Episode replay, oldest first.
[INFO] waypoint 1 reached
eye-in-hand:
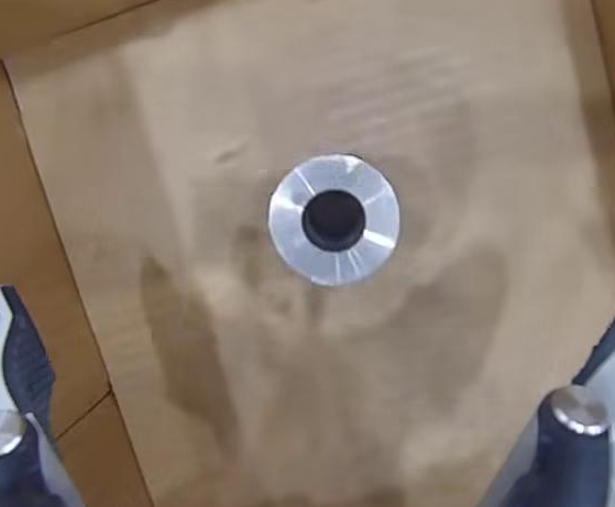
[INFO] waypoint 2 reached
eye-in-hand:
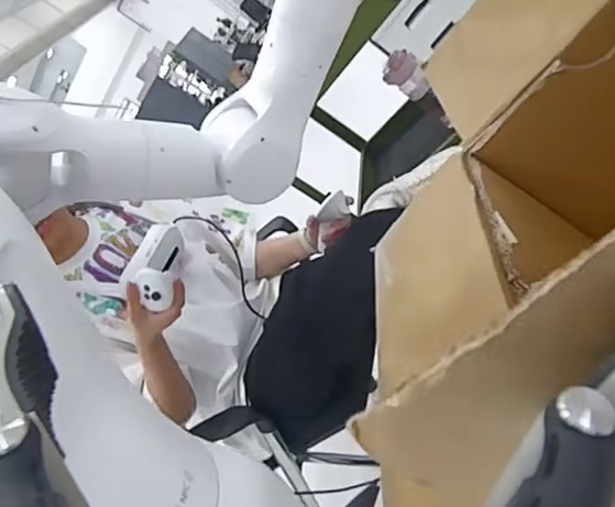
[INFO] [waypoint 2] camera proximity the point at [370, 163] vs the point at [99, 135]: the point at [99, 135]
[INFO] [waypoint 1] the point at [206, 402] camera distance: 21.8 centimeters
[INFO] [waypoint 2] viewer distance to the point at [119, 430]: 40.5 centimeters
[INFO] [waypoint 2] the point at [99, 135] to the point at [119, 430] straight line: 29.4 centimeters
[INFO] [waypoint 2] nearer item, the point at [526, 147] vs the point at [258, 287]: the point at [526, 147]
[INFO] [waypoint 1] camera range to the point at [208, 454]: 22.1 centimeters
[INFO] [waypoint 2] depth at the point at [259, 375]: 90.0 centimeters
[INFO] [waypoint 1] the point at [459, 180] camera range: 19.4 centimeters
